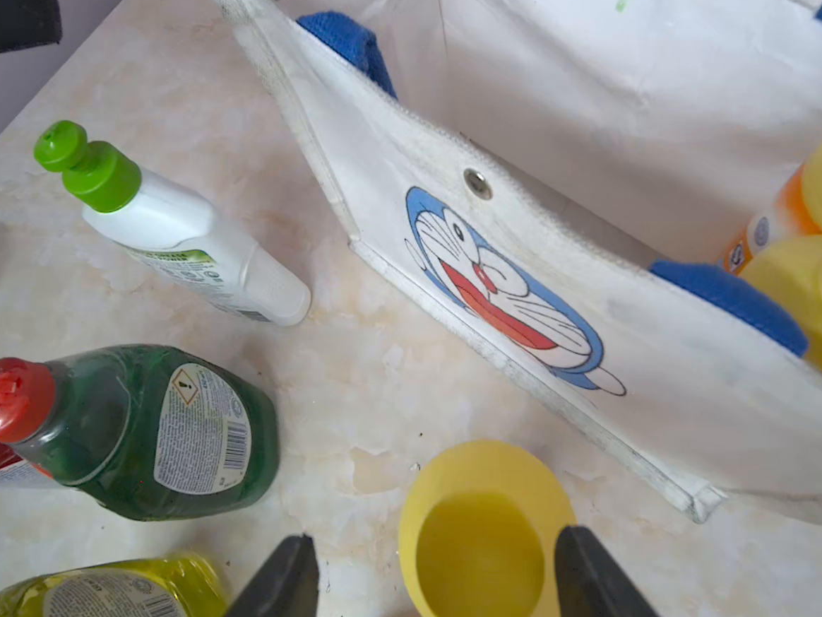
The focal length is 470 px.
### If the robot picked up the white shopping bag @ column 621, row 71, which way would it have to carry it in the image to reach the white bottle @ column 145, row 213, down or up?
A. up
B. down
B

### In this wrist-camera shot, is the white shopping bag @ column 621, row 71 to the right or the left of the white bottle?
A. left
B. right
B

